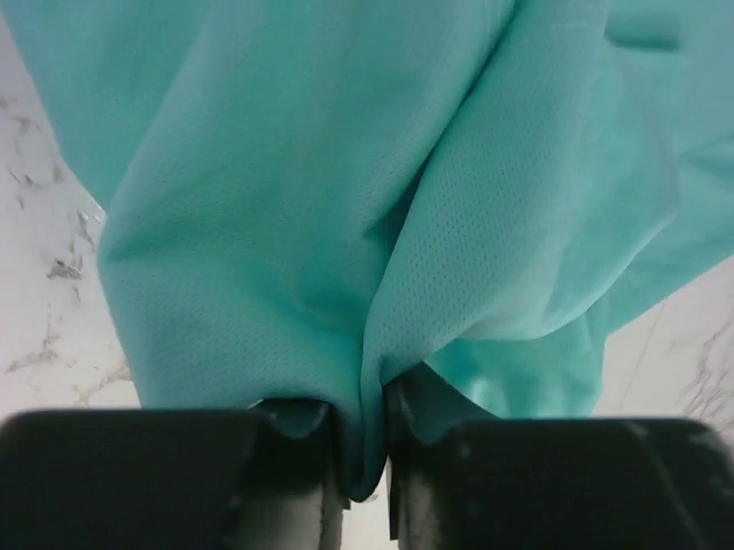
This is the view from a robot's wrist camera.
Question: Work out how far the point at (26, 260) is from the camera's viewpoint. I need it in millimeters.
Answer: 146

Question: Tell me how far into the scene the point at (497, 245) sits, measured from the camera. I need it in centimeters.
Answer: 10.8

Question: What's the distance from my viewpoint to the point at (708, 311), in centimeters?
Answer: 27.7

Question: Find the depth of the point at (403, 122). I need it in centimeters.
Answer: 11.5

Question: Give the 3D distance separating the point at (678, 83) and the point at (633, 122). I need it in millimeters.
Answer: 35

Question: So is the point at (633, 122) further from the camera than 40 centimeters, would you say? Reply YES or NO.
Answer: NO

